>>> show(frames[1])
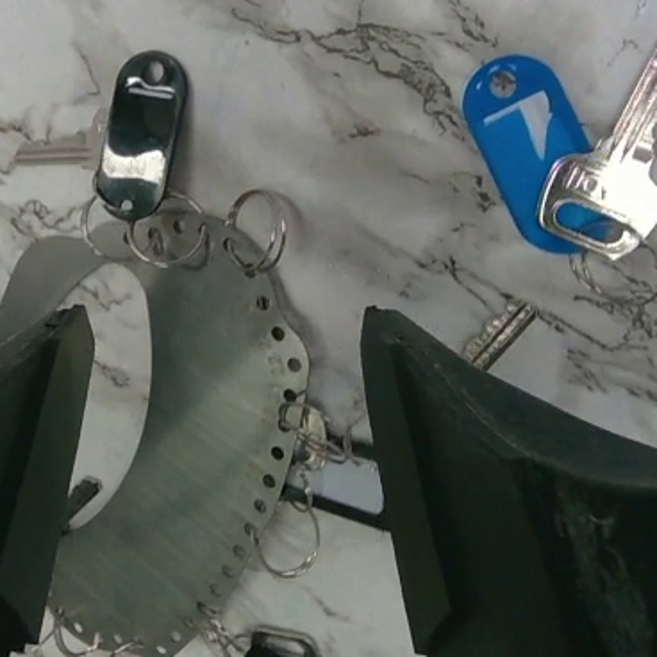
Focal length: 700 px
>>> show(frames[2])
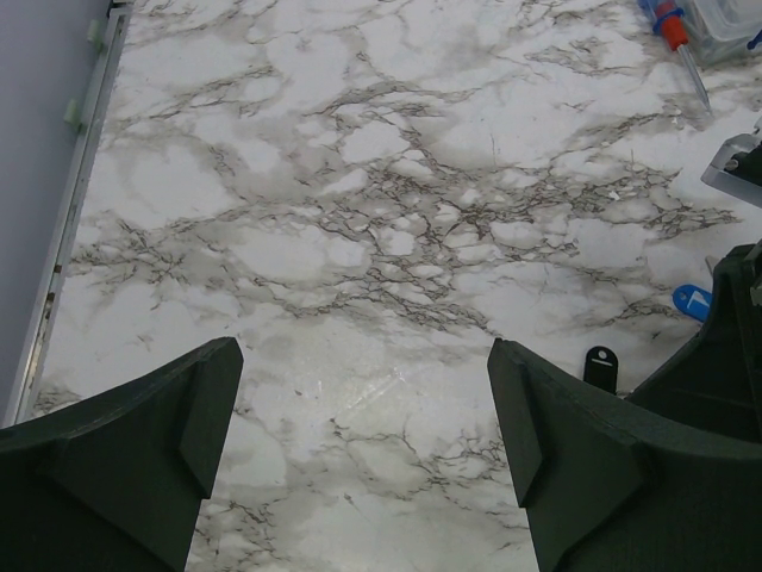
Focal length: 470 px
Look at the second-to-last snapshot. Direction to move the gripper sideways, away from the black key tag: right.
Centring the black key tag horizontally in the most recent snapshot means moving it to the left.
